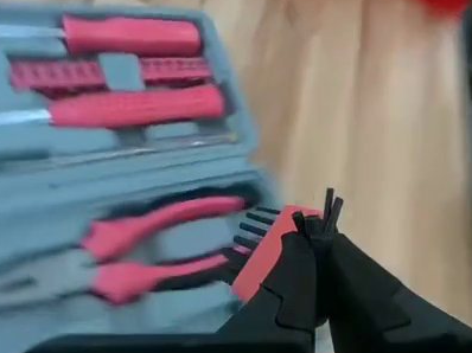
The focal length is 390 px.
Estimate, in the real 3D scene, the distance from the tool case at pixel (13, 187) to the pink dotted handle at pixel (101, 109). [cm] Just the number. Answer: 6.6
What does the pink dotted handle at pixel (101, 109) measure lengthwise? [cm] Just the number. Answer: 10.6
For the pink dotted handle at pixel (101, 109) and the tool case, which is farther from the camera? Answer: pink dotted handle
